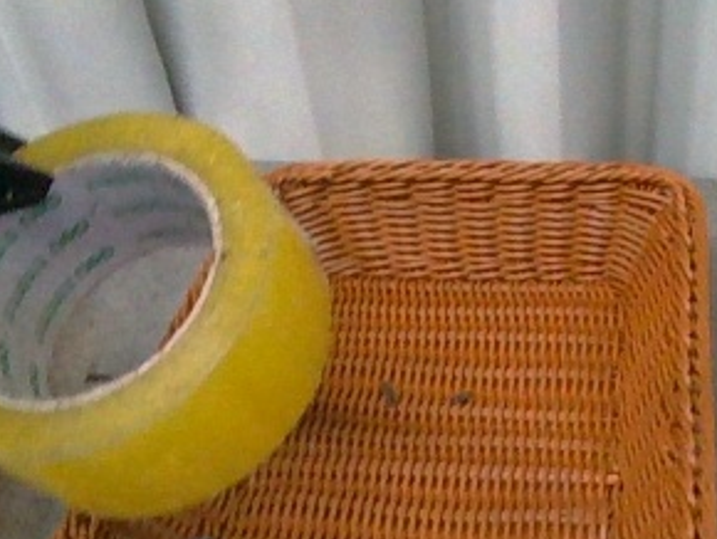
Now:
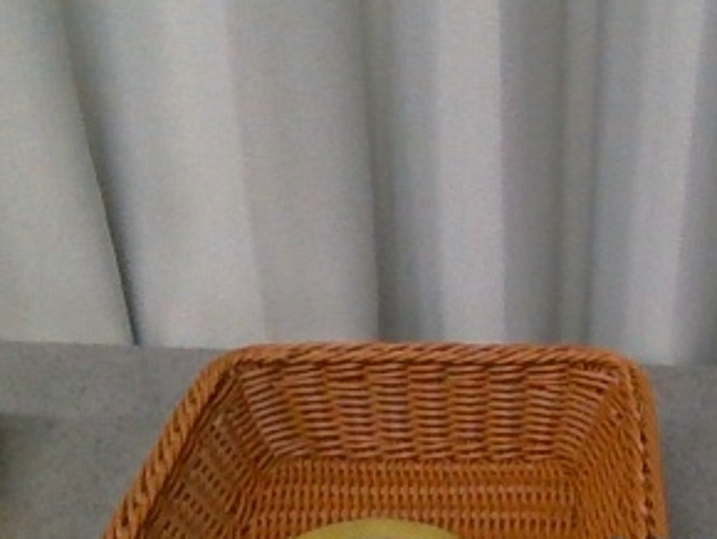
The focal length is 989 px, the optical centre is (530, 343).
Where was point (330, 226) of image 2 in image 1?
[377, 34]
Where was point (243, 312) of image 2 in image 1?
[295, 129]
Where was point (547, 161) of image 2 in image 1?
out of view
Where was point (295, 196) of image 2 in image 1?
[339, 2]
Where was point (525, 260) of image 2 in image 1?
[583, 69]
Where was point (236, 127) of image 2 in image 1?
out of view
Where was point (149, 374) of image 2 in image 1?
hidden
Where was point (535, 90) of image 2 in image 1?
out of view
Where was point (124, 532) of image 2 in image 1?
hidden
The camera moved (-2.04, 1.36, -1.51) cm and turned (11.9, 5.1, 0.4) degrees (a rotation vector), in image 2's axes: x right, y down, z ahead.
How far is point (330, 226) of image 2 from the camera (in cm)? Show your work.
Same point in image 1: (377, 34)
Lens distortion: small
Without the rotation = (377, 34) rotated by (-11.9, -5.1, -0.4) degrees = (292, 247)
Disparity in x = 292 − 330 = -38 px
Pixels from centre = 292 − 530 = -238 px
Depth = (focal length × move right − pixels from centre × move ahead) / disparity = (989 × (-2.04) − (-238) × (-1.51)) / (-38) = (-2017.56 − 359.38) / (-38) = -2376.94 / (-38) = 62.6 cm
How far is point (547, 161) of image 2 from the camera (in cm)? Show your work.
Same point in image 1: out of view, so can't triangulate
Estimated depth ≈ 63.6 cm
